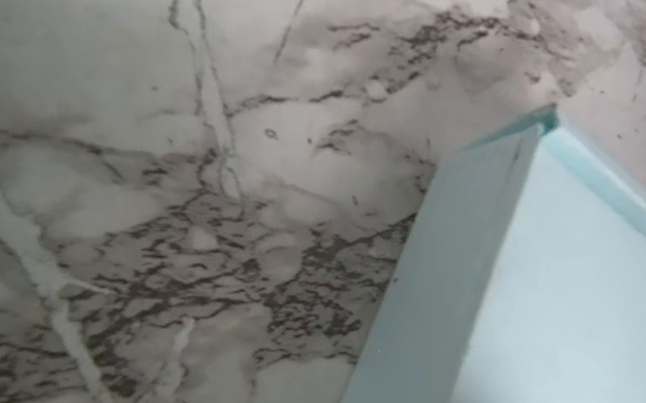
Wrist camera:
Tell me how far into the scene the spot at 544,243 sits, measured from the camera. 10.5 cm
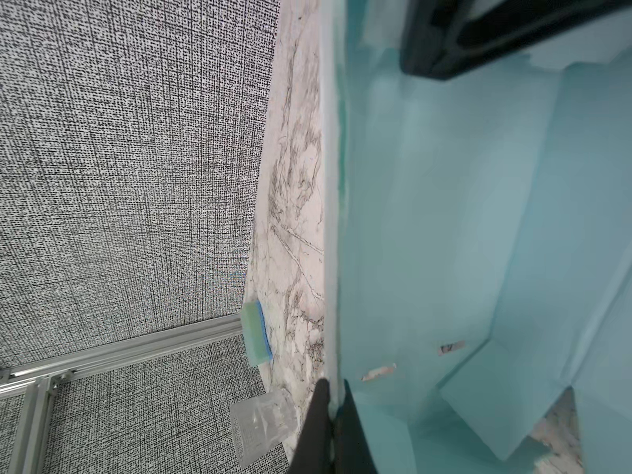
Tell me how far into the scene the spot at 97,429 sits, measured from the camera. 52.8 cm
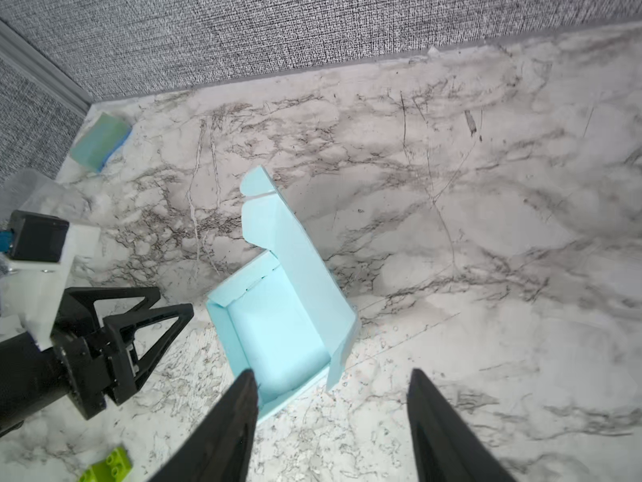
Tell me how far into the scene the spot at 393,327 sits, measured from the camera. 32.2 cm
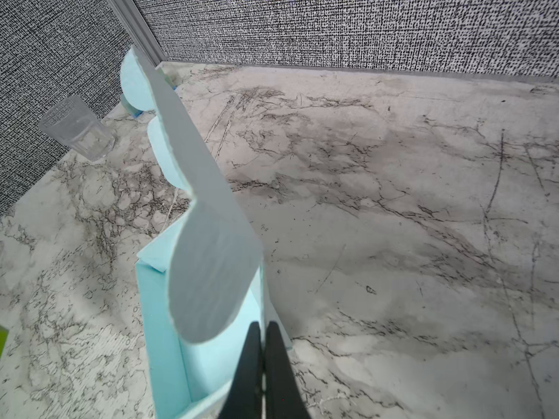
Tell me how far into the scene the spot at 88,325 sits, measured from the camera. 27.1 cm
